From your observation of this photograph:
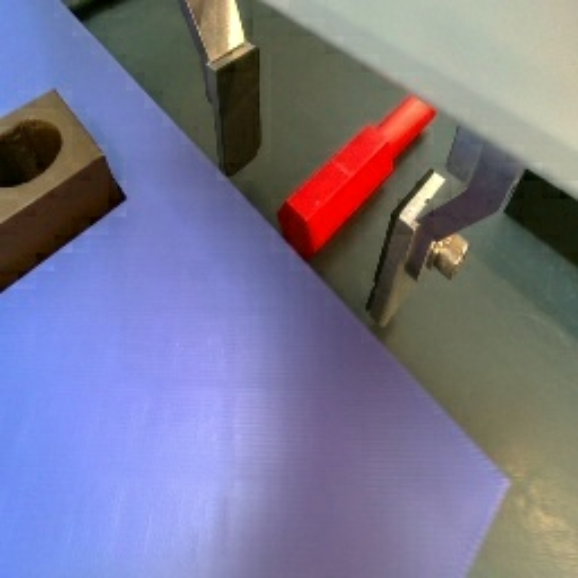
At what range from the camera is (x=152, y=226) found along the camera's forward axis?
0.091 meters

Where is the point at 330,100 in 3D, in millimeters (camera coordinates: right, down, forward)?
(28, -84, 205)

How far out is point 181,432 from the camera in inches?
2.69

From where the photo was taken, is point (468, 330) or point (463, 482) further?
point (468, 330)

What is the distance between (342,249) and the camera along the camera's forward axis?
157 mm

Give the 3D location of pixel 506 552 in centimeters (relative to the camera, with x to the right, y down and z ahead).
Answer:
(6.8, 5.9, 10.6)

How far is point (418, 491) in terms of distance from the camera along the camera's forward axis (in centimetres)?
6.3

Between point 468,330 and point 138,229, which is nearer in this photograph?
point 138,229

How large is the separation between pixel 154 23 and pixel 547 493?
289 mm

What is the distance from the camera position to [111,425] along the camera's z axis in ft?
0.226

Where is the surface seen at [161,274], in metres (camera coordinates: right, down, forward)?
(-0.029, -0.003, 0.085)

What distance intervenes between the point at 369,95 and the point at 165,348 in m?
0.179

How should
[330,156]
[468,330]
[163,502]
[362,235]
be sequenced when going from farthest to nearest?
[330,156], [362,235], [468,330], [163,502]

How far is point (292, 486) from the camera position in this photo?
0.064 m

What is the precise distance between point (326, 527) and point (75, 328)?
6.1 cm

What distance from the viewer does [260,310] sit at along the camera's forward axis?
0.080 metres

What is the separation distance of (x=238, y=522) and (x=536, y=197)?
16.2 centimetres

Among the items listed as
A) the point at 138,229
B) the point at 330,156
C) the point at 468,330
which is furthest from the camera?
the point at 330,156

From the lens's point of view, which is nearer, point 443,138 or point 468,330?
point 468,330

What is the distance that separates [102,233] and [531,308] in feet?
0.521

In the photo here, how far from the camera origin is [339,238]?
0.525 feet

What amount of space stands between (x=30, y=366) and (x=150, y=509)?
36 mm

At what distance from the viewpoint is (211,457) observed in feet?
0.217
